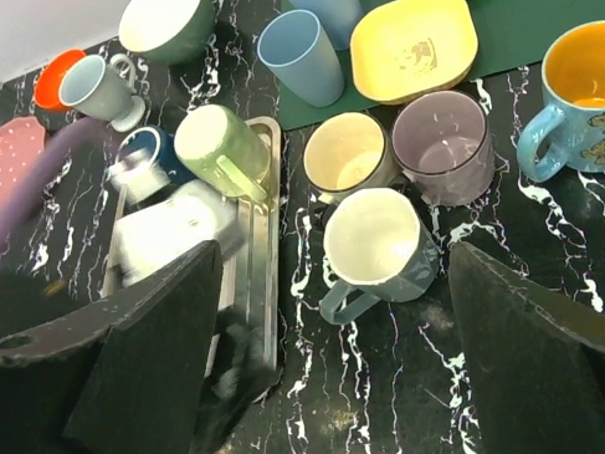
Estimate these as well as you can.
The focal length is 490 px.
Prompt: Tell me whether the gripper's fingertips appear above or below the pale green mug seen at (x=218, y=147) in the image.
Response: below

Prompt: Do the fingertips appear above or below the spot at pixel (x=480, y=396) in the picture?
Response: above

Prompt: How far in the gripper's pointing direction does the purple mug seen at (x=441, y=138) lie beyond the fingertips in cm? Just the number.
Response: 27.9

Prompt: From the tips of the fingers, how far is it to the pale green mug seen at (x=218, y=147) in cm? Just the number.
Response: 41.6

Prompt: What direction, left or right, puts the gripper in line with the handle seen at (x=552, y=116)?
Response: right

